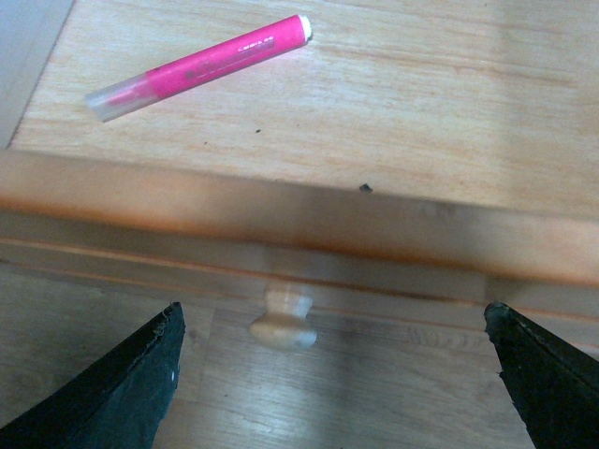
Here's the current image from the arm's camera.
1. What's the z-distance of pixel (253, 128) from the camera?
20 cm
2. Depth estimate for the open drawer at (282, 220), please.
8 cm
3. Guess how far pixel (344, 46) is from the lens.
22 cm
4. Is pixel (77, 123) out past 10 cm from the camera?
yes
